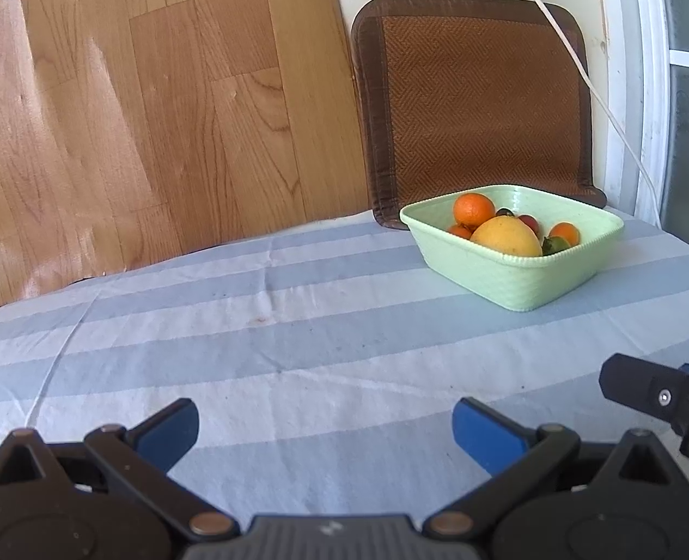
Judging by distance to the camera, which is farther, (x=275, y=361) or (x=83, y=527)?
(x=275, y=361)

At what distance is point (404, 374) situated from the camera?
255 millimetres

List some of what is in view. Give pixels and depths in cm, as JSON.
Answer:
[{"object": "tangerine", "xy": [474, 208], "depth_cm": 33.6}, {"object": "pale green basket", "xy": [512, 271], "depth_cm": 27.1}, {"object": "striped tablecloth", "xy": [267, 347], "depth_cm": 29.8}, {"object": "woven mat", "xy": [479, 97], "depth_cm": 50.0}, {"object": "large yellow-orange grapefruit", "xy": [506, 238], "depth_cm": 29.2}, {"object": "wood-grain sheet", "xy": [114, 108], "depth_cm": 43.6}]

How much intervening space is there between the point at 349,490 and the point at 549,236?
12.41 inches

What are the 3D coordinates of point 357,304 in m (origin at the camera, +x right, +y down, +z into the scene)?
(0.011, 0.020, 0.339)

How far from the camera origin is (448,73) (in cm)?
47.6

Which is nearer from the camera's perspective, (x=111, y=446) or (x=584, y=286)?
(x=111, y=446)

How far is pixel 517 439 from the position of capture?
9.6cm

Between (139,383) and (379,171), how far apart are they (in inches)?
15.66

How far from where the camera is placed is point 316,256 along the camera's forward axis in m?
0.449

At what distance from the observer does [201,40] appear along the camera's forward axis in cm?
42.3

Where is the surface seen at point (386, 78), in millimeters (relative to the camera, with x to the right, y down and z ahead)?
(55, -256, 467)

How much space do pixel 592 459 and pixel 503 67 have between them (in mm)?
555

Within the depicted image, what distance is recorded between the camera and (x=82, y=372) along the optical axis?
0.948 feet

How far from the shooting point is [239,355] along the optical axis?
0.293 metres

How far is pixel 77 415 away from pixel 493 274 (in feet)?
1.091

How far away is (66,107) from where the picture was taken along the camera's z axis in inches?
16.39

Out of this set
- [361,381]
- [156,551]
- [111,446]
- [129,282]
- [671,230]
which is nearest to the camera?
[156,551]
